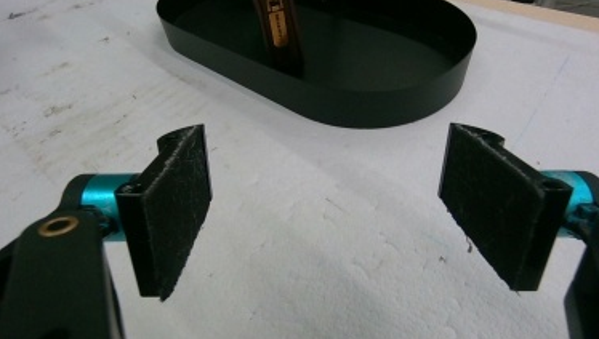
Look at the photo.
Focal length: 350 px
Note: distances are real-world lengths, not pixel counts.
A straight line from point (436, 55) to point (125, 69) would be 264 mm long.
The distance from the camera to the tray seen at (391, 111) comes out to 214 mm.
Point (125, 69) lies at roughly 305 mm from the camera.
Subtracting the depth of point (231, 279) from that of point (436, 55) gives 111 mm.
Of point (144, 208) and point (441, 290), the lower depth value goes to point (144, 208).
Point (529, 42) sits 277 mm from the camera.
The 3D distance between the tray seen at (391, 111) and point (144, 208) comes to 173 mm.
